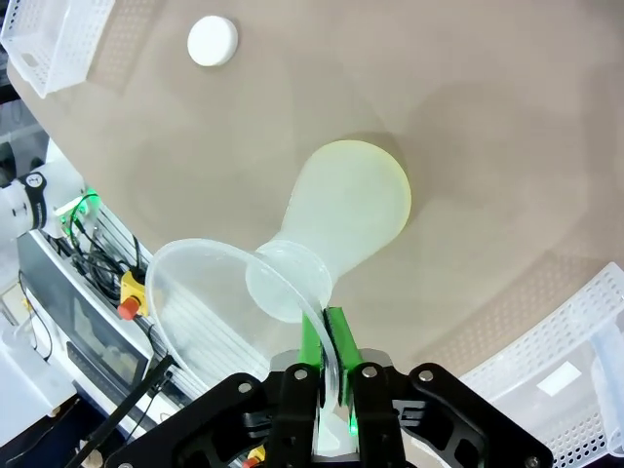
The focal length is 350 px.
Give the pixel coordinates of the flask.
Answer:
[346, 205]

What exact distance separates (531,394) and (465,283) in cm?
18.8

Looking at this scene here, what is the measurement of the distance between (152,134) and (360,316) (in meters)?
0.322

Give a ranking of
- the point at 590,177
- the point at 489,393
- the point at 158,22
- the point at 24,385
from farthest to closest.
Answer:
the point at 24,385, the point at 158,22, the point at 489,393, the point at 590,177

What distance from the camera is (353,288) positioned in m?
0.366

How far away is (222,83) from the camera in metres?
0.322

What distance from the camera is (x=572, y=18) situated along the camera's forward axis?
0.622 feet

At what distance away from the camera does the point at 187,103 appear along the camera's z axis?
345mm

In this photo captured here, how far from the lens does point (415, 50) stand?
253 millimetres

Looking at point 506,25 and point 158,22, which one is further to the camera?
point 158,22

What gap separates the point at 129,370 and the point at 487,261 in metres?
0.907

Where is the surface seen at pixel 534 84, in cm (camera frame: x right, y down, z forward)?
(18.0, -12.7, 22.8)

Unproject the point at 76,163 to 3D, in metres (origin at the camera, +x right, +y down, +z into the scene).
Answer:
(-0.369, -0.118, 0.451)

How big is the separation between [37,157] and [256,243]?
251.3 centimetres

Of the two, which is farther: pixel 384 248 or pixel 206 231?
pixel 206 231

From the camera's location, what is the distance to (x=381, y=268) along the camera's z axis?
34.6cm

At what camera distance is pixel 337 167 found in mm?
281

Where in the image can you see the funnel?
(206, 283)

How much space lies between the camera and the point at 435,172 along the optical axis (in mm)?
290
